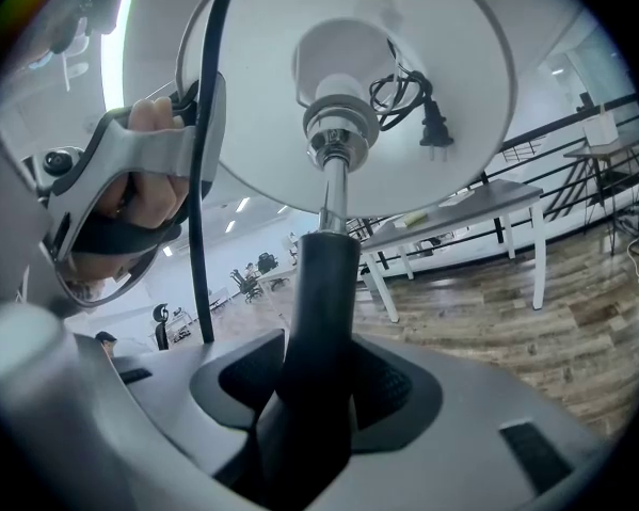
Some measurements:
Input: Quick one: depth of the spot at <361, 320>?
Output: 159 cm.
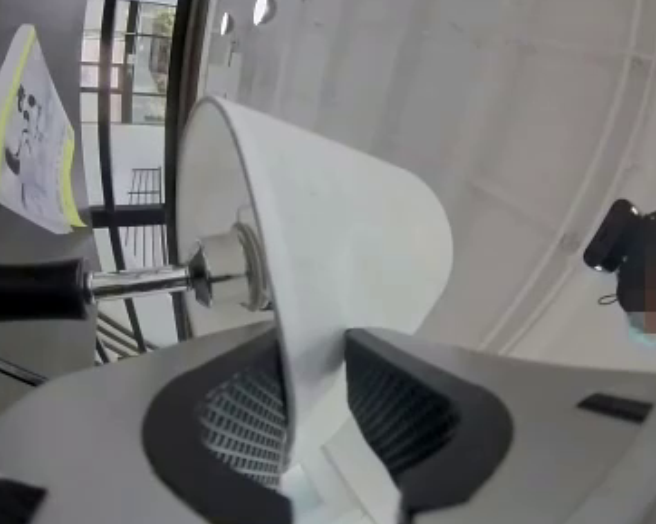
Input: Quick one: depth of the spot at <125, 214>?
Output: 68 cm.
